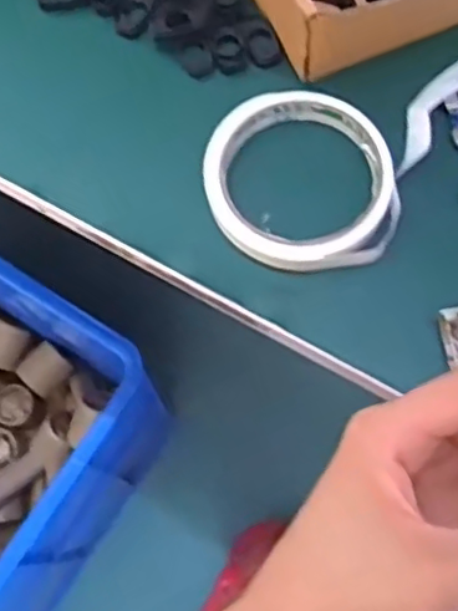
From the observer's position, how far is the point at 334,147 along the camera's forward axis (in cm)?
38.5

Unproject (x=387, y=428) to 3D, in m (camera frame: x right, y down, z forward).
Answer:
(0.054, 0.041, 0.257)

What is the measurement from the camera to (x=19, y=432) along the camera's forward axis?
39.20 inches

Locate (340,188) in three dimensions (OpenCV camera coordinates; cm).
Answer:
(5.8, -6.2, 37.7)

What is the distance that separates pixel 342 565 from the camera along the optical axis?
250mm

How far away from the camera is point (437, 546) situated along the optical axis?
0.799 ft

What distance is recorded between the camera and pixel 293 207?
1.231 feet

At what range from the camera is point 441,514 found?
28.9cm

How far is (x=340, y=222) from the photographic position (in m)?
0.369

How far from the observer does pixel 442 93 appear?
0.376 metres

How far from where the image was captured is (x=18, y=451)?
3.208 ft
